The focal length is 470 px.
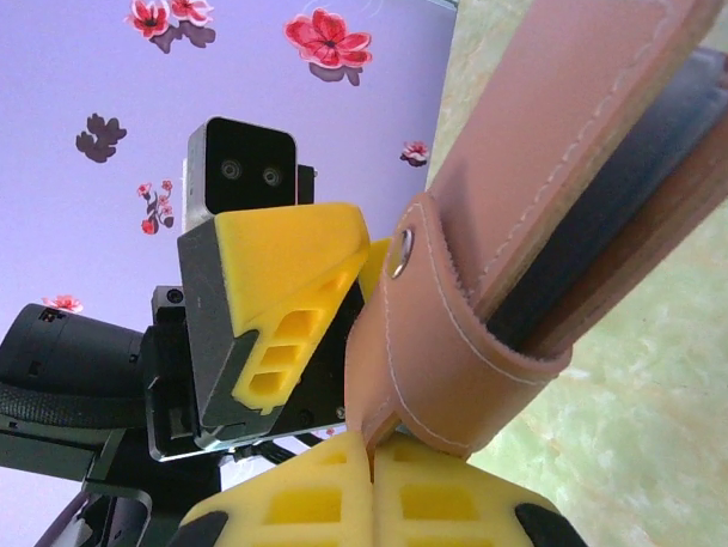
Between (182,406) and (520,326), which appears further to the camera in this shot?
(182,406)

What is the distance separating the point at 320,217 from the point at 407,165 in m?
0.583

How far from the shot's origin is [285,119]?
0.610 meters

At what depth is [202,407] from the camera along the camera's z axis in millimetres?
135

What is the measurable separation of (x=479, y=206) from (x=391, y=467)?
4.3 centimetres

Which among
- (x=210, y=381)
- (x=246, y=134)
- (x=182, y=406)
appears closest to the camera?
(x=210, y=381)

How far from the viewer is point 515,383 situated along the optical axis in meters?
0.066

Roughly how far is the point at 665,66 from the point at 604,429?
0.332 m

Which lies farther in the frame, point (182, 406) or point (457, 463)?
point (182, 406)

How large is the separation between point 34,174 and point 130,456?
44.4 centimetres

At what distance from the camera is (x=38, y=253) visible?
0.529 metres

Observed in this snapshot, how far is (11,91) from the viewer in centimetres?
50.2

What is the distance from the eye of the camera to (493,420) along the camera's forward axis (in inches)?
2.84

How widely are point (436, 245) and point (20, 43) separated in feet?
2.052

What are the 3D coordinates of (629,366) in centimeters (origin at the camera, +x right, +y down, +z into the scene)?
(17.7, 6.2, 30.9)

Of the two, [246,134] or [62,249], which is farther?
[62,249]

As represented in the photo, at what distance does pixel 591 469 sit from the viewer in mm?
325

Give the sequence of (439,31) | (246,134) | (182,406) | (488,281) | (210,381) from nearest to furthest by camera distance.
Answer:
(488,281)
(210,381)
(182,406)
(246,134)
(439,31)

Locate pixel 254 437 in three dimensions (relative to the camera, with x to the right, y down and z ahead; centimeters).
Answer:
(-3.9, 5.8, 16.4)

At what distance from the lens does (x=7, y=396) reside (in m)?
0.186

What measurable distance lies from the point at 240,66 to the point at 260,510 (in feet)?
2.013

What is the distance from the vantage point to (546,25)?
0.204 ft

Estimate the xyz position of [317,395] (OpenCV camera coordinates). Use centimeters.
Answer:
(-1.7, 4.6, 17.4)
